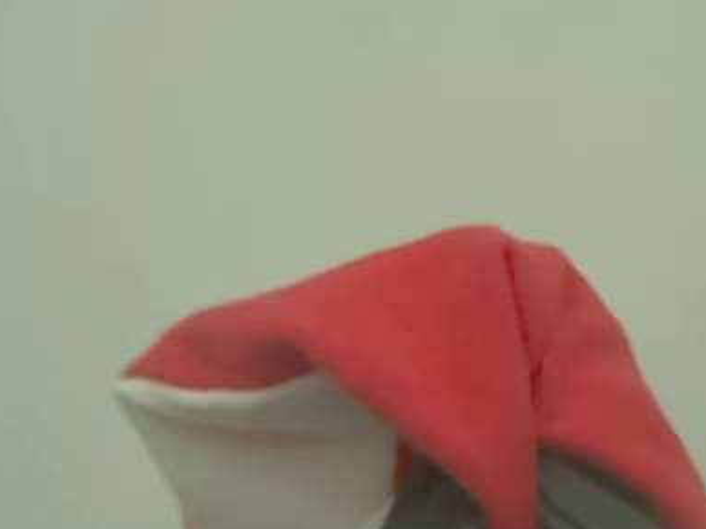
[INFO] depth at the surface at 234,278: 63cm
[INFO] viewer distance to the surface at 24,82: 67cm
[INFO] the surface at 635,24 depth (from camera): 51cm
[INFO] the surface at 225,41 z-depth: 61cm
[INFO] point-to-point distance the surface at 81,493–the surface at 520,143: 40cm
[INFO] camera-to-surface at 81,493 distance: 68cm
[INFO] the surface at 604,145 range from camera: 53cm
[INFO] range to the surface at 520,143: 55cm
